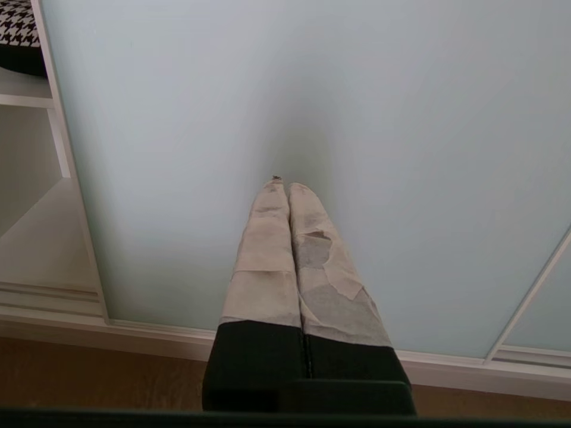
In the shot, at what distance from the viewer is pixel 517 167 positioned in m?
0.610

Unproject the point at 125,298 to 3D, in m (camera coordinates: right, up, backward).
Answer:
(-0.338, -0.179, -0.779)

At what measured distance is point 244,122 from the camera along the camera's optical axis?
0.566m

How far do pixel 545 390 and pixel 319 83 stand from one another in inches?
34.85

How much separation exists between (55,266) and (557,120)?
1050mm

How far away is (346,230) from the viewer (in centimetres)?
66.4

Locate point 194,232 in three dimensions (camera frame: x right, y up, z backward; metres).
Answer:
(-0.165, -0.033, -0.679)

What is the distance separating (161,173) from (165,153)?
39mm

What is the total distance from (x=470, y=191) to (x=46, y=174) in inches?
44.56

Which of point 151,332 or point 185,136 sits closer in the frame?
point 185,136

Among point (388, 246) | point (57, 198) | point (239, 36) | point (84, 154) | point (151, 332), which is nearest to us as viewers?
point (239, 36)

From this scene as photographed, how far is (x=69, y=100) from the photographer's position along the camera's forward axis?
543mm

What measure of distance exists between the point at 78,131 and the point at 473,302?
0.777 m

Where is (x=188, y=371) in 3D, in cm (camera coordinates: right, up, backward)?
(-21.4, -34.8, -82.7)

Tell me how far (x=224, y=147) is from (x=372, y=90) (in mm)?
228

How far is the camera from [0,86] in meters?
0.641

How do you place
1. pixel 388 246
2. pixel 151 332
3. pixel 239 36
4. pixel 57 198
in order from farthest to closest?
pixel 57 198
pixel 151 332
pixel 388 246
pixel 239 36

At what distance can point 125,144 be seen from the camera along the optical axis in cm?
58.2

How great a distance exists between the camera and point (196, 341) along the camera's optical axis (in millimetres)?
833

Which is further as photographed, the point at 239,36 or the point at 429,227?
the point at 429,227

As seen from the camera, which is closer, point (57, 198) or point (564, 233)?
point (564, 233)

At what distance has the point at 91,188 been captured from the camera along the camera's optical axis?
62.8 centimetres

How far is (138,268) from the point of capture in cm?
72.9
